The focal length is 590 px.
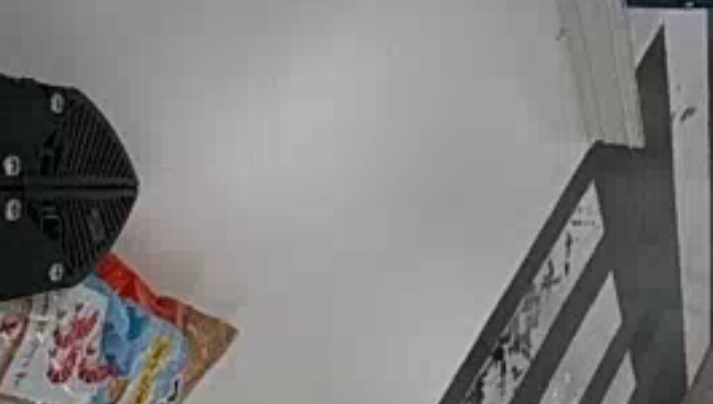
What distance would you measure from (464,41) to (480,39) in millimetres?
19

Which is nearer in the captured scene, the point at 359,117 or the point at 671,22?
the point at 359,117

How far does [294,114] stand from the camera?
0.281m

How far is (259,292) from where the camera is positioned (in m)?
0.293

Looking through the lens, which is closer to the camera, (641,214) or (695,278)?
(641,214)

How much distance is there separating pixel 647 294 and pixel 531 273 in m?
1.813

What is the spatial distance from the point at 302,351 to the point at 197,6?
0.194 m

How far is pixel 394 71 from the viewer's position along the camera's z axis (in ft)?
1.074

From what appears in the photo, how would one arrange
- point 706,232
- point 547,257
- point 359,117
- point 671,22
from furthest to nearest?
point 706,232
point 671,22
point 547,257
point 359,117

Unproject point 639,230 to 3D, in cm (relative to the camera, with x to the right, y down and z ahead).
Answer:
(153.5, 15.2, 332.4)

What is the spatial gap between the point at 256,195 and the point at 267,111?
0.131 ft

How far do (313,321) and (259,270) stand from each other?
0.057m

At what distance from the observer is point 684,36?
3085 millimetres

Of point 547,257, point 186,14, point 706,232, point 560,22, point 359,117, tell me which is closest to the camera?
point 186,14

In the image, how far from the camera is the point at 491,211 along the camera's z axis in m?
0.448

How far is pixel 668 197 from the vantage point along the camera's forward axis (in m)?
3.613

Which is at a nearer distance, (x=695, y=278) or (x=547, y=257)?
(x=547, y=257)

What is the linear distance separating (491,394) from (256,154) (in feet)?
7.852

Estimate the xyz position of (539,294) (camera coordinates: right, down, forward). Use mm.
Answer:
(763, 390, 2540)

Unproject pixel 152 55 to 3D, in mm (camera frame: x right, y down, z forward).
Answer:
(-79, -57, 219)

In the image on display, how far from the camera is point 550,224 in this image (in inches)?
95.74

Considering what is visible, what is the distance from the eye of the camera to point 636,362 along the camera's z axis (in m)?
4.013

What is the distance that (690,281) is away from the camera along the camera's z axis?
4620 mm
